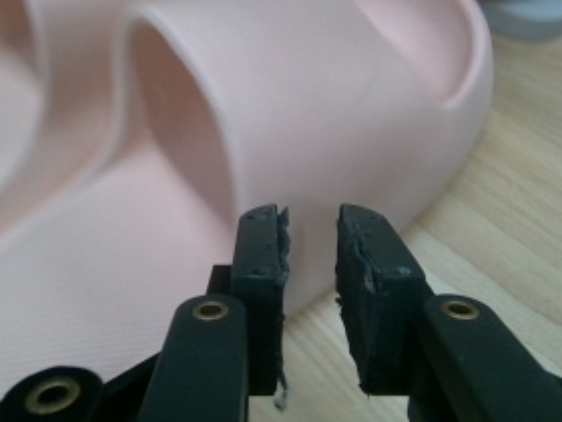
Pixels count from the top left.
which is deeper the spot at 486,195 or the spot at 257,338
Reply in plain English.
Looks like the spot at 486,195.
What depth does the camera see the spot at 163,250 at? Reply in plain English.
Looks like 167 mm.
Can you tell me which is farther away, the spot at 320,398 or the spot at 382,312? Reply in plain English.
The spot at 320,398 is farther.
Taking depth into account, what's the distance between the spot at 257,338 and the spot at 41,69? Reply in plain English.
It comes to 137 mm.
